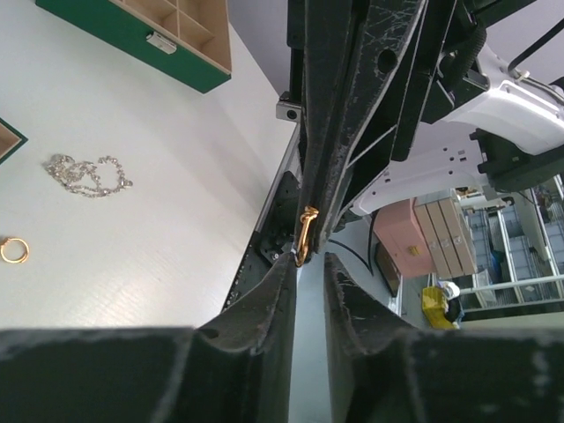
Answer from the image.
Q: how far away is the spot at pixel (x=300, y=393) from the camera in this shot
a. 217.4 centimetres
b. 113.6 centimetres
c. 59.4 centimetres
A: c
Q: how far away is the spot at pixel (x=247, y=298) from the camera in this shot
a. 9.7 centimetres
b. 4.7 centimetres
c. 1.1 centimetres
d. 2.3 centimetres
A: a
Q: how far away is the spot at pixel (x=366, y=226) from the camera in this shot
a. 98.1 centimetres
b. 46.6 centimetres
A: a
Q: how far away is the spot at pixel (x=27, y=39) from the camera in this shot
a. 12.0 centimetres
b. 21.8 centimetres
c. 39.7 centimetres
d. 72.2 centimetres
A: c
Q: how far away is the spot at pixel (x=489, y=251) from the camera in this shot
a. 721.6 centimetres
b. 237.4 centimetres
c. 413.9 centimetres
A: c
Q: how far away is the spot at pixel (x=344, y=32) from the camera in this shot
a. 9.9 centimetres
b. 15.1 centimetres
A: b
